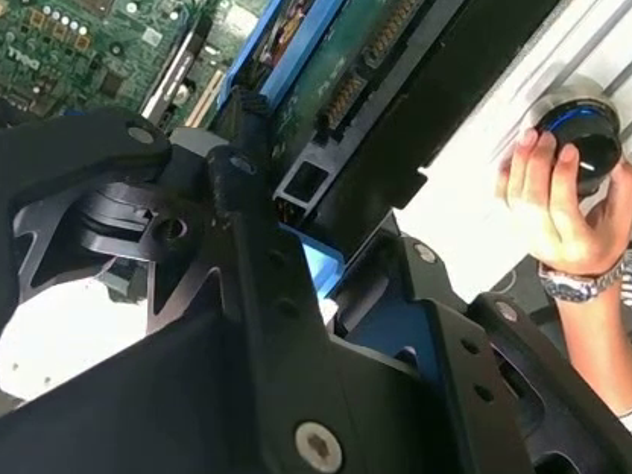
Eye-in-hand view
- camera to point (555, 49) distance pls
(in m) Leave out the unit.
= 0.472
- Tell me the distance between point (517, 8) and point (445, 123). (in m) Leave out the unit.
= 0.024
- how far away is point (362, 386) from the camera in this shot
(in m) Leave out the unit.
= 0.086
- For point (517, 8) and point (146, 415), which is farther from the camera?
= point (517, 8)
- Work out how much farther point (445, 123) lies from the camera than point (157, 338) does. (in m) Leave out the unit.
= 0.042
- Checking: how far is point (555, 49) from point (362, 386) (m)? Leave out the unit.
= 0.456
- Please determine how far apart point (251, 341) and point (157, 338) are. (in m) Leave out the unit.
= 0.013
